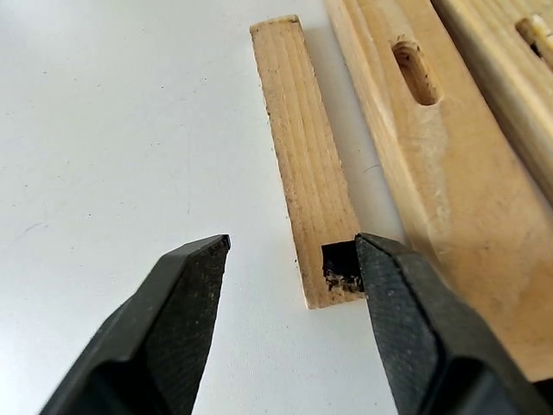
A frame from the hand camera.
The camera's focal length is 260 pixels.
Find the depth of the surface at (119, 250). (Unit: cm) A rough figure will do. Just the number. 12
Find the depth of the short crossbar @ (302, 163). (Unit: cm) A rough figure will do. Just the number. 12
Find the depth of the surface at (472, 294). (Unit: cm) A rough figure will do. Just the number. 8
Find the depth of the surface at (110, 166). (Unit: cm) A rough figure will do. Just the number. 14
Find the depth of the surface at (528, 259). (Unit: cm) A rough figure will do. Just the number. 8
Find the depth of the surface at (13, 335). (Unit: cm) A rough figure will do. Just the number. 12
